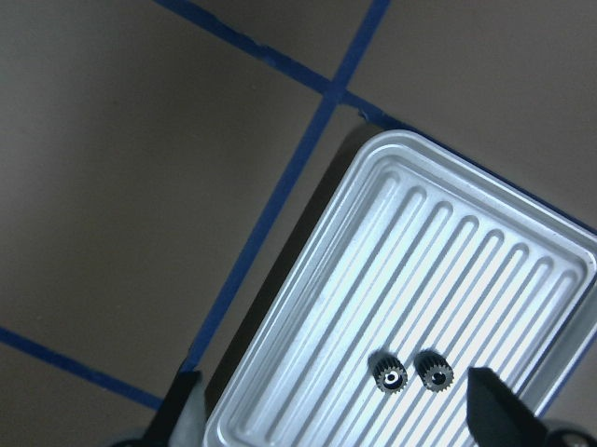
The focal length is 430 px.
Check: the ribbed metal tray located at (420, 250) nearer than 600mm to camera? yes
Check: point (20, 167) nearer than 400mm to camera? yes
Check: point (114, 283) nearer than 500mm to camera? yes
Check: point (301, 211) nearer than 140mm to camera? no
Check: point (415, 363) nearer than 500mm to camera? yes
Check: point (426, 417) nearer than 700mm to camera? yes
